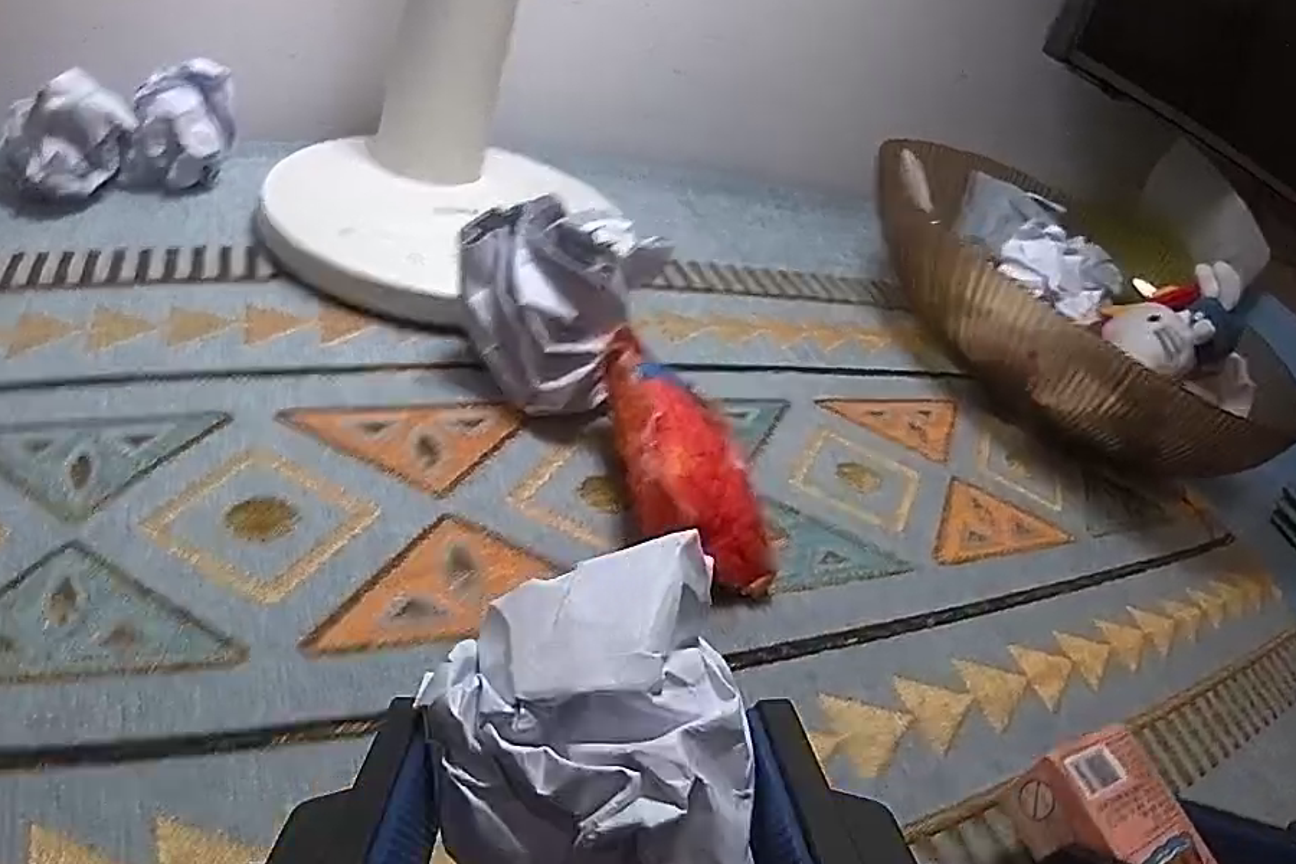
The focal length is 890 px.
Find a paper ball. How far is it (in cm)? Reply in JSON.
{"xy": [595, 771], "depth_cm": 9.9}
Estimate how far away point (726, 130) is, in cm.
47.4
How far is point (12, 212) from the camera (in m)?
0.30
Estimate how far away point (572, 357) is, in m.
0.26
